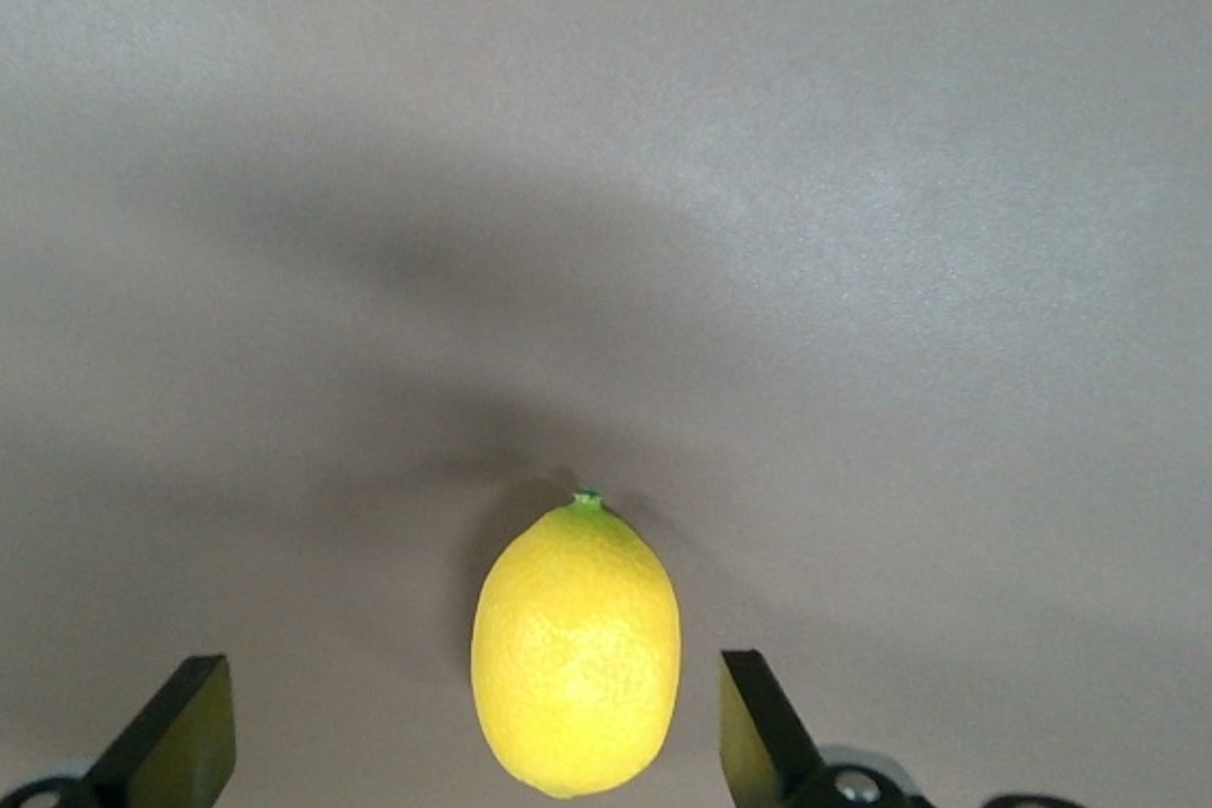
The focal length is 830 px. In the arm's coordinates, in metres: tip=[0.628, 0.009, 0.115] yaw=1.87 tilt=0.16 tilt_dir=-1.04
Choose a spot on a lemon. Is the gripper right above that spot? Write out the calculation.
Lemon: pixel (577, 616)
Where the gripper would land: (528, 540)
Error right in the picture ≈ 0.016 m
Error up in the picture ≈ -0.013 m
Picture right, in the arm's axes = (cos(yaw), sin(yaw)) = (cos(1.87), sin(1.87)) = (-0.295, 0.956)
Picture up, in the arm's axes = (-sin(yaw), cos(yaw)) = (-0.956, -0.295)
Move = error right * picture right + error up * picture up = 0.016 * (-0.295, 0.956) + (-0.013) * (-0.956, -0.295) = (0.008, 0.019) m
Goal = tip + move = (0.628, 0.009) + (0.008, 0.019) = (0.636, 0.028) m
Length of the move = sqrt(0.008^2 + 0.019^2) = 0.021 m
Lined up (within 0.02 m)? 0.021 >= 0.02, so no
